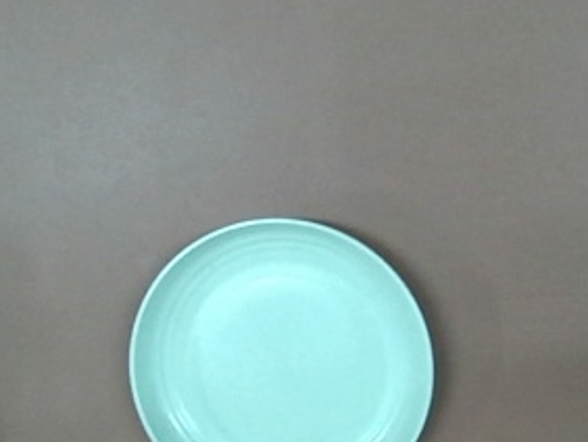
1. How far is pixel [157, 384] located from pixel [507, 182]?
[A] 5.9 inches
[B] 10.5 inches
B
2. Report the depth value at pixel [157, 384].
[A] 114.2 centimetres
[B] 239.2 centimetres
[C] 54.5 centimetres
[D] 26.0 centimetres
C
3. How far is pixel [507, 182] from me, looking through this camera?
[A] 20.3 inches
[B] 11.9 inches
A
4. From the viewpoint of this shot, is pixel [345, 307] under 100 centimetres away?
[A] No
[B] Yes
B
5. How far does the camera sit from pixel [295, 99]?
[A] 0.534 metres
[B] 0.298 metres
A
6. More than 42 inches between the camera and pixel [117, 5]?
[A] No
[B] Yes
A
